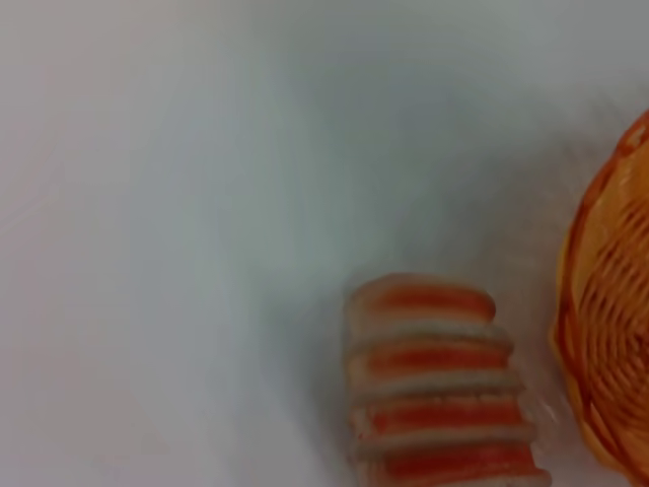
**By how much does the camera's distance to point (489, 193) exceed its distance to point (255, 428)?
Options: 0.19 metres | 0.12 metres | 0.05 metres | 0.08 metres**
0.05 metres

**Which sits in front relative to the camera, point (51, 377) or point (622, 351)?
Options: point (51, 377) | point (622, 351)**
point (51, 377)

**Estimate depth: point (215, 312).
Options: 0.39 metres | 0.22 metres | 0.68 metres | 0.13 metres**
0.22 metres

